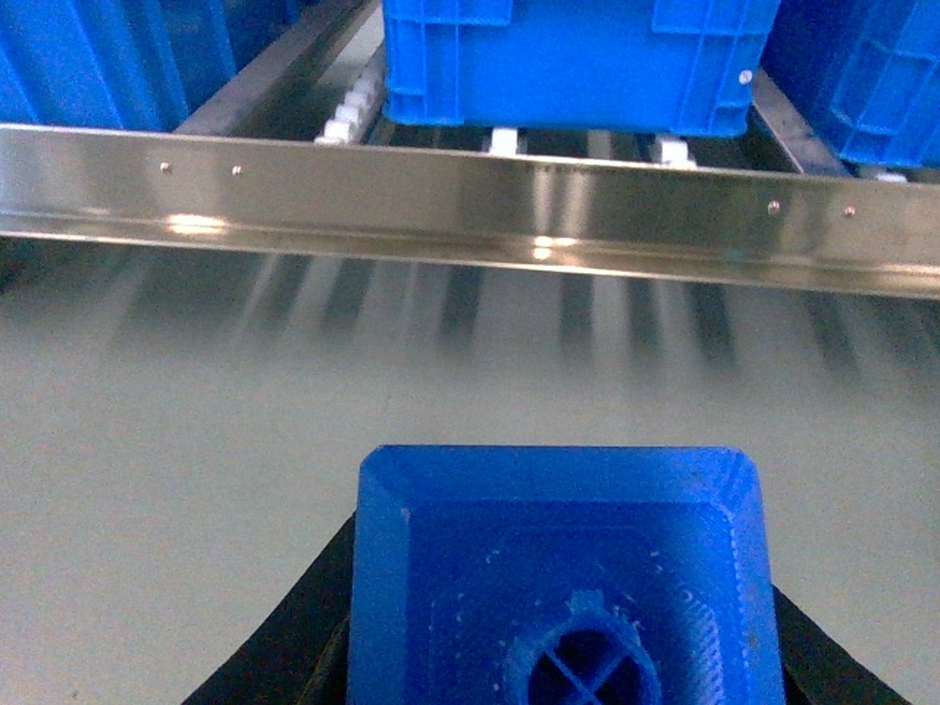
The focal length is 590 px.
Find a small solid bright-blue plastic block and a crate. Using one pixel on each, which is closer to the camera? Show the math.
Small solid bright-blue plastic block: pixel (526, 576), depth: about 6.2 cm
Crate: pixel (611, 65), depth: about 50.2 cm
Depths: 6.2 < 50.2
Closer to the camera: small solid bright-blue plastic block
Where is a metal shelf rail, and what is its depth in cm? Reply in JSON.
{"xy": [768, 212], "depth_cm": 48.8}
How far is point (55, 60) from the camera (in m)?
0.45
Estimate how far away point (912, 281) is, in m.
0.51
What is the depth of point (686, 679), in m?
0.06
